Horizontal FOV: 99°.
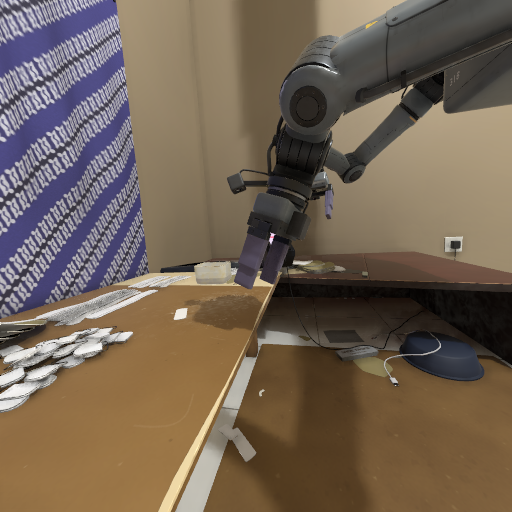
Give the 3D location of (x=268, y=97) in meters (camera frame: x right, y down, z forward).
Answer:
(0.077, -0.975, 1.332)

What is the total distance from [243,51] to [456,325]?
1834 mm

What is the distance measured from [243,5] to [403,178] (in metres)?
1.40

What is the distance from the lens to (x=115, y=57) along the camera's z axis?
0.78 metres

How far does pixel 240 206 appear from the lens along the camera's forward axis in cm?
145.8

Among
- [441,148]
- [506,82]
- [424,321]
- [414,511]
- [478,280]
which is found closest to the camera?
[414,511]

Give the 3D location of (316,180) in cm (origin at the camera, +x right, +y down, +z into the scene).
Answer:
(17.2, -21.4, 61.5)

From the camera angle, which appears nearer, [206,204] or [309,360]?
[309,360]

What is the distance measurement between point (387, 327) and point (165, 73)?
1.60 metres

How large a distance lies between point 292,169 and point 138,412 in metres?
0.33

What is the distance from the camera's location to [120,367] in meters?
0.26

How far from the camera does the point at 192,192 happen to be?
1311 mm

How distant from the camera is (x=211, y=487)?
15.23 inches

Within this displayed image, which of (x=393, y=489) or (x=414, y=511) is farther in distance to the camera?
(x=393, y=489)

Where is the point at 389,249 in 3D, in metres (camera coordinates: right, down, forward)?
(0.803, -0.039, 1.302)

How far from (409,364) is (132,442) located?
2.628 feet

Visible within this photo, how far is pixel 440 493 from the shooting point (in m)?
0.36

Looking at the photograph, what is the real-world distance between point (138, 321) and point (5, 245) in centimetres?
37.2

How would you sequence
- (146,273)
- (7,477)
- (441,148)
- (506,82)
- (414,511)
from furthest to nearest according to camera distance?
(441,148) > (146,273) > (506,82) > (414,511) > (7,477)

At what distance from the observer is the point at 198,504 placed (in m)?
0.36

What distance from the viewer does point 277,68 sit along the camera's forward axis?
51.17 inches

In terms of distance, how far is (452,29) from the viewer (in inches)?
6.66
